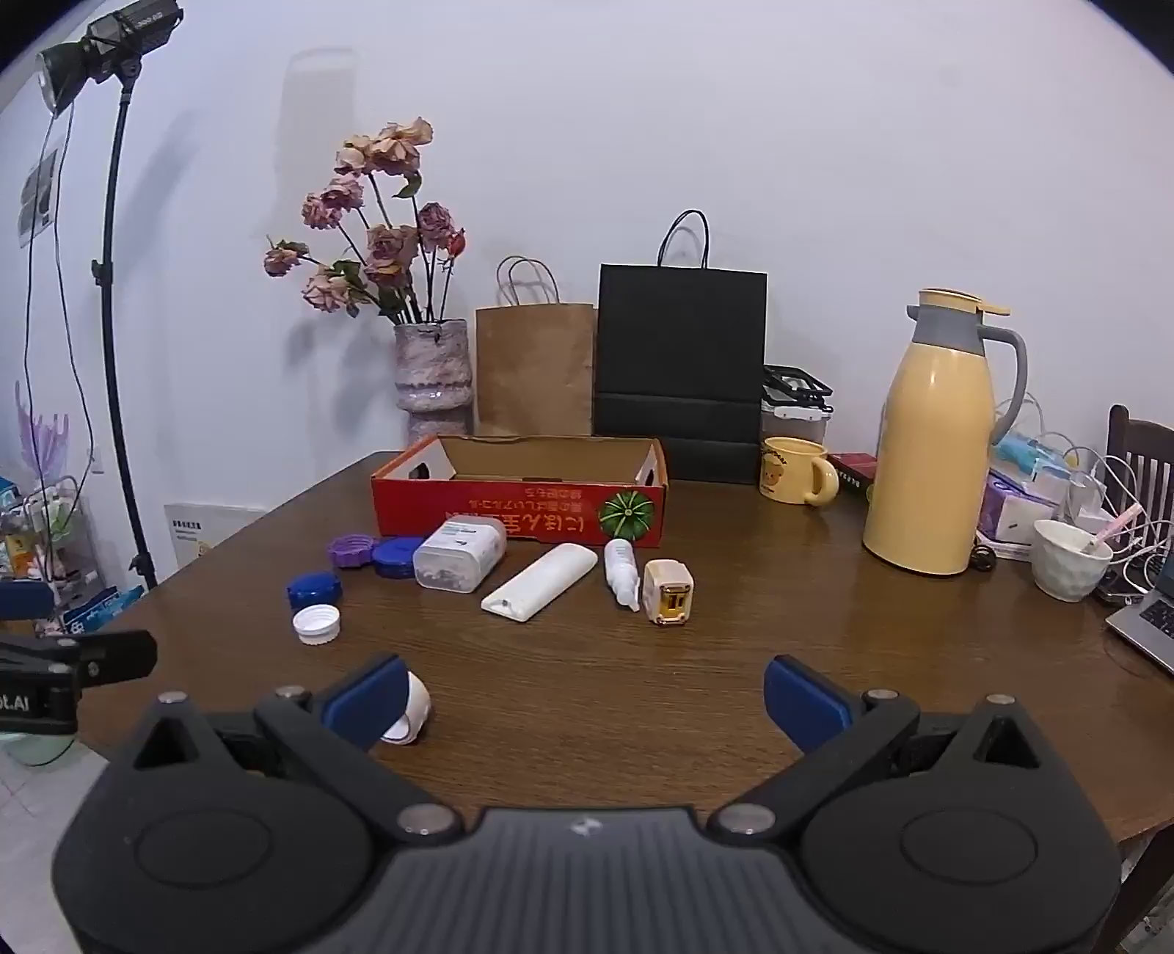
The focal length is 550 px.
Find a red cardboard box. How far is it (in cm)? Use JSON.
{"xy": [588, 492], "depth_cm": 57.3}
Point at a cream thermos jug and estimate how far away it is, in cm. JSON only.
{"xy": [939, 428], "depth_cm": 48.3}
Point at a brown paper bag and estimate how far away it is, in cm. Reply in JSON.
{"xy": [536, 352], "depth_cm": 86.0}
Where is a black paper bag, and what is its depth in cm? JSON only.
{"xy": [682, 336], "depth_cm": 77.4}
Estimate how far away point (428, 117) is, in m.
0.767
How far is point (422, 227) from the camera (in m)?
0.677
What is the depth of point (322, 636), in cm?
40.2
